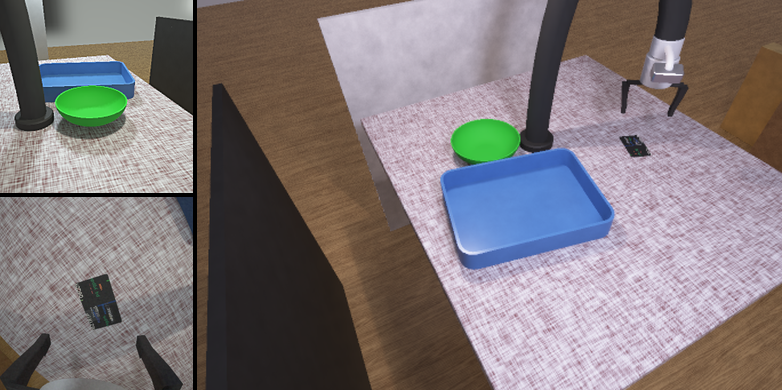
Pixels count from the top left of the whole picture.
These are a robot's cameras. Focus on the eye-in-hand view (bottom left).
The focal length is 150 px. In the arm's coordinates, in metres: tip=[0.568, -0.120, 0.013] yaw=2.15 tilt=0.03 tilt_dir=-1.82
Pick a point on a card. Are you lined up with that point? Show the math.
Card: at (98, 301)
Where the gripper would land: (97, 310)
Offset right in the picture ≈ 0.003 m
Offset up in the picture ≈ 0.015 m
Picture right, in the arm's axes = (cos(yaw), sin(yaw)) = (cos(2.15), sin(2.15)) = (-0.547, 0.837)
Picture up, in the arm's axes = (-sin(yaw), cos(yaw)) = (-0.837, -0.547)
Move = offset right × picture right + offset up × picture up = 0.003 × (-0.547, 0.837) + 0.015 × (-0.837, -0.547) = (-0.014, -0.006) m
Target = tip + move = (0.568, -0.120) + (-0.014, -0.006) = (0.554, -0.126) m
Length of the move = √((-0.014)² + (-0.006)²) = 0.015 m
Lined up (within 0.02 m)? 0.015 < 0.02, so yes
